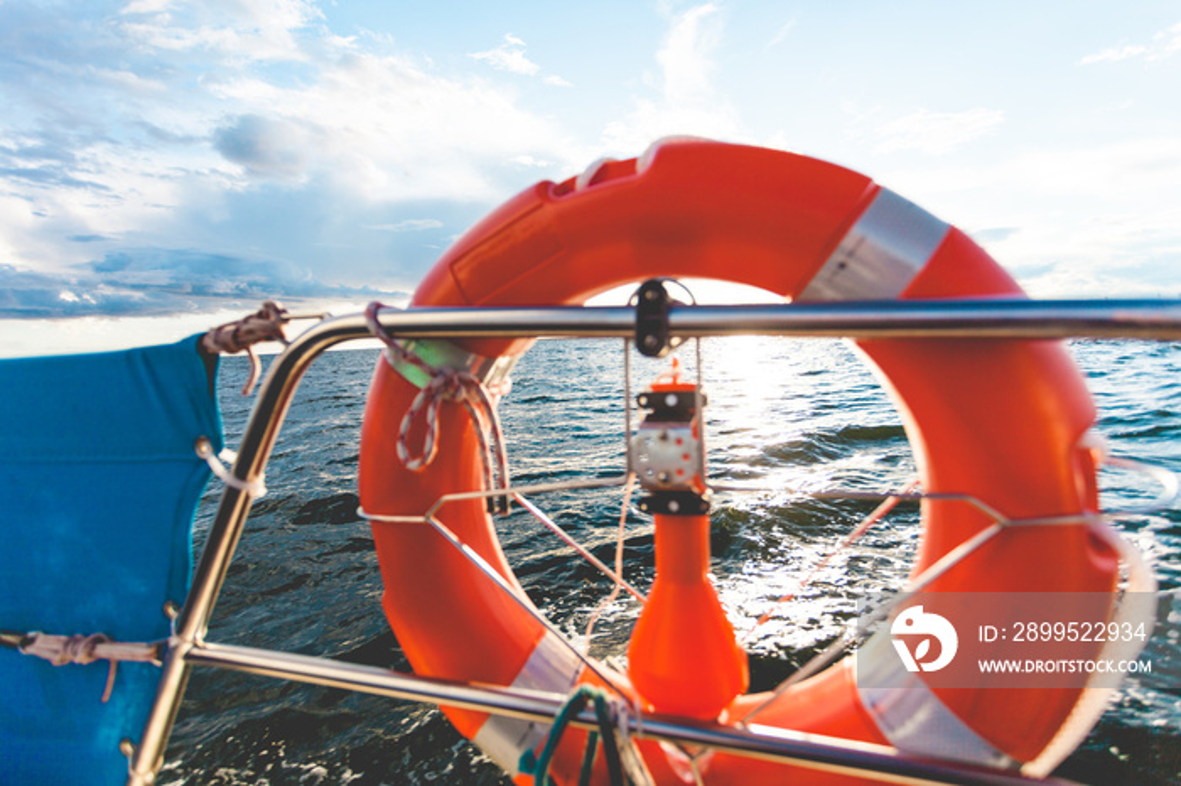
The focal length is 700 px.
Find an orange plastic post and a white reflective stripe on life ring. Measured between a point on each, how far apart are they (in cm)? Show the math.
Orange plastic post: pixel (685, 629), depth ≈ 62.2 cm
White reflective stripe on life ring: pixel (916, 710), depth ≈ 59.2 cm
Offset across the image ≈ 20.1 cm
Depth offset = 62.2 - 59.2 = 3.0 cm
Total distance = sqrt(offset across the image^2 + depth offset^2) = sqrt(20.1^2 + 3.0^2) = 20.3 cm
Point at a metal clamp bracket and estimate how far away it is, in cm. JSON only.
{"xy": [653, 319], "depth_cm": 49.8}
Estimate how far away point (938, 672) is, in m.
0.589
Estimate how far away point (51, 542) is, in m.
0.627
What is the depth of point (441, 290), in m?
0.644
